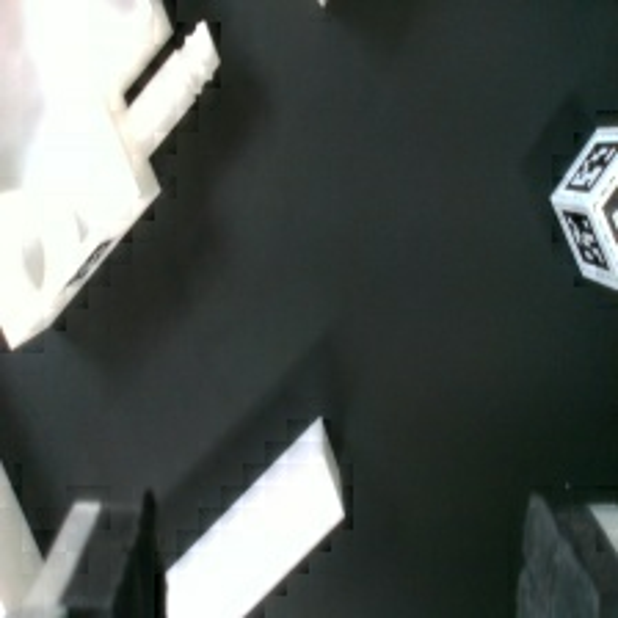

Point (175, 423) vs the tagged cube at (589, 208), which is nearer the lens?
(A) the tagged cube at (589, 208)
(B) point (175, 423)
(A)
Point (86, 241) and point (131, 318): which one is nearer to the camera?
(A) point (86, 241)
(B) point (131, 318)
(A)
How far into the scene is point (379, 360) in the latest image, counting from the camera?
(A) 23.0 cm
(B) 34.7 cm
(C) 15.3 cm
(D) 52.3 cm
(A)
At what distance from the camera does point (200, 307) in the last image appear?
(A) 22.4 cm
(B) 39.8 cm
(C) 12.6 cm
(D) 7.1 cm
(A)
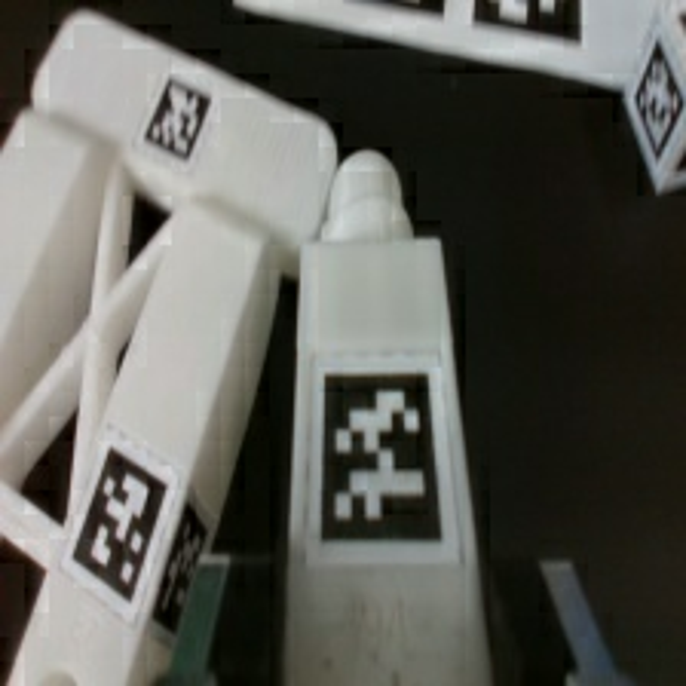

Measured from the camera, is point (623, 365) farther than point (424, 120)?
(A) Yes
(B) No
(B)
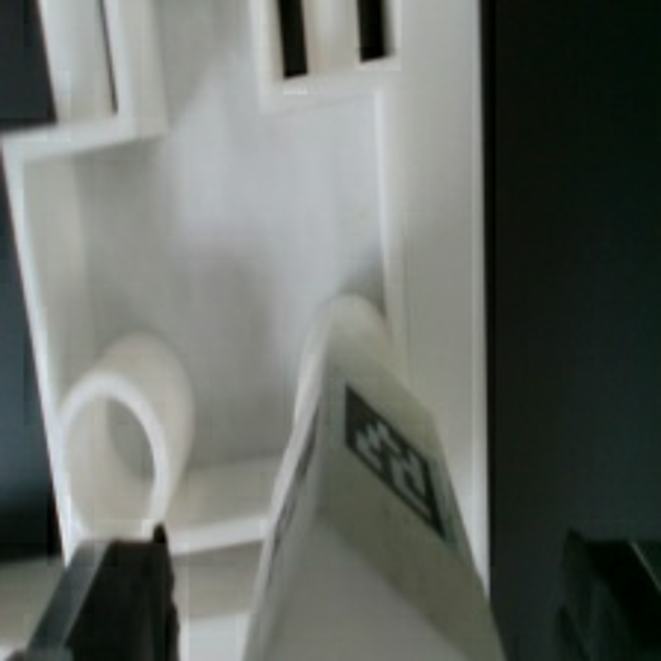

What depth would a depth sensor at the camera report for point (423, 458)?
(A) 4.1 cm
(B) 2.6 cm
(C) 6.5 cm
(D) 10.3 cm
(D)
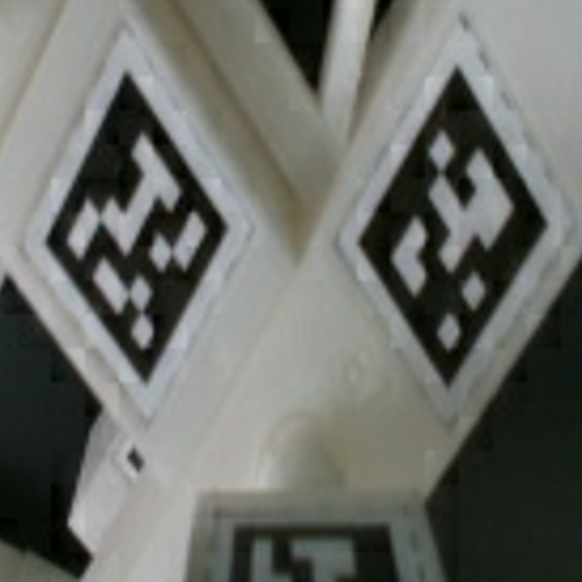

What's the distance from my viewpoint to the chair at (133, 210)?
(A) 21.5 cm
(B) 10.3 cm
(B)
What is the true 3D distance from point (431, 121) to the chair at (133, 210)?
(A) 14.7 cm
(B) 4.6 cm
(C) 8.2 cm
(B)
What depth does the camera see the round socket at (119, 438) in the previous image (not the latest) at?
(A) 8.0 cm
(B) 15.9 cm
(B)
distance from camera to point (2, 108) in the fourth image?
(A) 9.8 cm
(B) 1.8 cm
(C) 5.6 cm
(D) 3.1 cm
(A)
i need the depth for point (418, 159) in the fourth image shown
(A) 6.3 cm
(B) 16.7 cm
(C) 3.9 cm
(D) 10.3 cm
(D)
